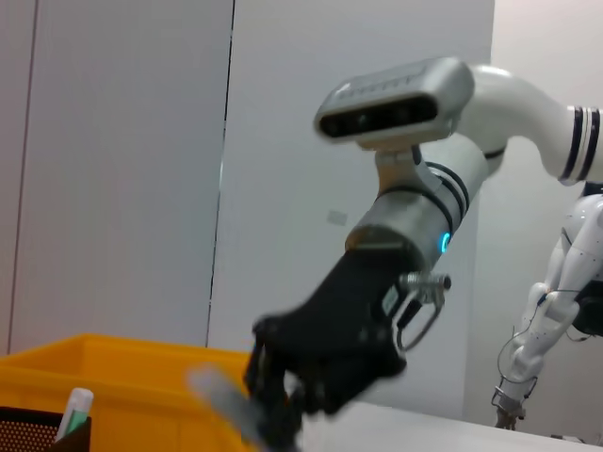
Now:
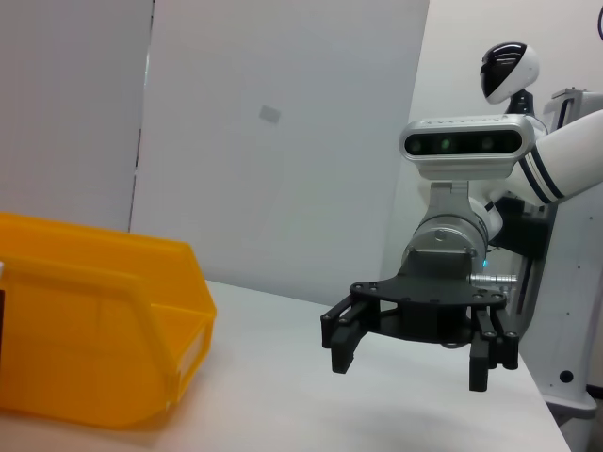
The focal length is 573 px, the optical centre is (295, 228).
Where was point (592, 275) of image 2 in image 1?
out of view
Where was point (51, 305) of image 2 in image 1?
[134, 429]
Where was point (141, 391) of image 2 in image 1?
out of view
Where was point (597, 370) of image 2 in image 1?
out of view
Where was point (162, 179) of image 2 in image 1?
[237, 286]
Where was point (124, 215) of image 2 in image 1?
[202, 324]
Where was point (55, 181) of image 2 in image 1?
[138, 295]
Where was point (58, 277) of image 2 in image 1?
[141, 400]
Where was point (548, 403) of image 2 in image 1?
out of view
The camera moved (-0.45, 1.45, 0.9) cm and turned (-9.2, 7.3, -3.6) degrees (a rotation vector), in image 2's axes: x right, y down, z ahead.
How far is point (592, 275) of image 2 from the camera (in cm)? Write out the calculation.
In image 1: out of view, so can't triangulate
Estimated depth: about 177.6 cm
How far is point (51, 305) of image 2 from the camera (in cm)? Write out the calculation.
In image 1: (134, 429)
Lens distortion: small
Corrected for the turn = (134, 429) rotated by (9.2, -7.3, 3.6) degrees = (51, 324)
Parallax in y = 324 - 305 = 19 px
Pixels from centre = 324 - 228 = 96 px
Depth = (focal length * move down - pixels from centre * move ahead) / parallax = (573 * 1.45 - 96 * 0.9) / 19 = (830.85 - 86.4) / 19 = 744.45 / 19 = 39.2 cm
